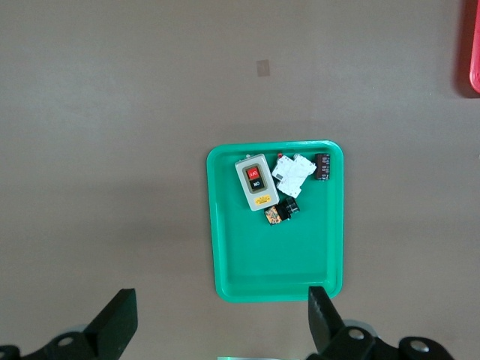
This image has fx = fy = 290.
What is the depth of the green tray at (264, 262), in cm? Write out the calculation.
Real span ≈ 32.8 cm
Edge pixels: (274, 143), (280, 300)
Span in pixels = √((280 - 274)² + (300 - 143)²) = 157 px
Distance = focal length · real span / span in pixels = 290 · 32.8 / 157 = 60.6 cm
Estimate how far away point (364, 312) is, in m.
0.640
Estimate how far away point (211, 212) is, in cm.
58.3
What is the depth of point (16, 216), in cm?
62.3
